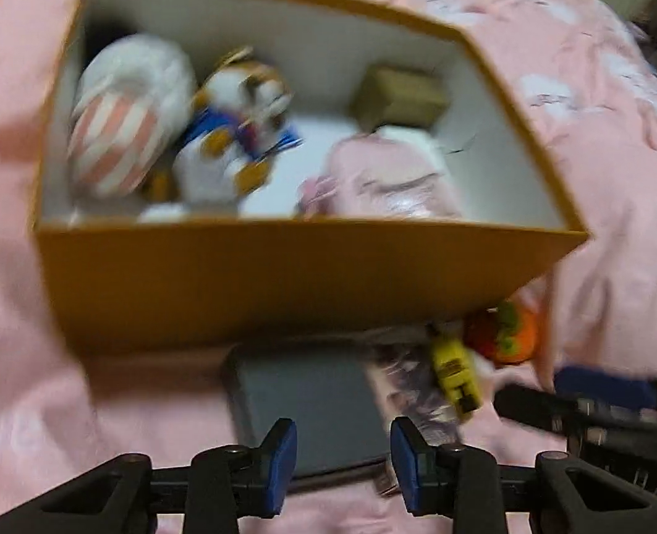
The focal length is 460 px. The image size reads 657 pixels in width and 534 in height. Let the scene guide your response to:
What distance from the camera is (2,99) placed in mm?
222

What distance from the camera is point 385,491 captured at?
0.23 m

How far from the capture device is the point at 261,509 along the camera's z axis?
0.09 metres

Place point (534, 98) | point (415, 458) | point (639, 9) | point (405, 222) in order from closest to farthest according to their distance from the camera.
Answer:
point (415, 458) → point (405, 222) → point (534, 98) → point (639, 9)

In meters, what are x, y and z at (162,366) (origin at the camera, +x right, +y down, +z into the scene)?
(-0.089, 0.052, 0.233)

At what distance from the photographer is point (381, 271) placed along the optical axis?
0.731ft

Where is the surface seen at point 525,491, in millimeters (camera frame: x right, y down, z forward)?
(42, 48, 84)

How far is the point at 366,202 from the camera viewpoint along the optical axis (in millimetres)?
272

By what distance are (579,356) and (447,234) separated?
165 millimetres

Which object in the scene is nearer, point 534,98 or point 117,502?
point 117,502

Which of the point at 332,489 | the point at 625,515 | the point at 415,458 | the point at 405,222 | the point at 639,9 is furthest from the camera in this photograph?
the point at 639,9

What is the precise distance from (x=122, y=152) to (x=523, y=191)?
26.2 cm

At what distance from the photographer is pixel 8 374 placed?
0.516ft

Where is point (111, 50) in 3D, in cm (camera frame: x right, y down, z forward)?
(-13.6, -14.0, 24.6)

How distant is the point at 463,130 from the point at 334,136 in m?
0.11

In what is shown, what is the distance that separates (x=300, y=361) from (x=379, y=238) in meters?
0.09

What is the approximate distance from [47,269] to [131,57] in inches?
6.49

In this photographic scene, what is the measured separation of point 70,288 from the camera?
6.39 inches

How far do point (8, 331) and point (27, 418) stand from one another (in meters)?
0.04

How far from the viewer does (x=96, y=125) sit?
231mm

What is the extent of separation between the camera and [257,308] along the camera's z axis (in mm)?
224

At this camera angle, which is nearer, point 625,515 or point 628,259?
point 625,515

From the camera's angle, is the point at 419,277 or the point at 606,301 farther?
the point at 606,301
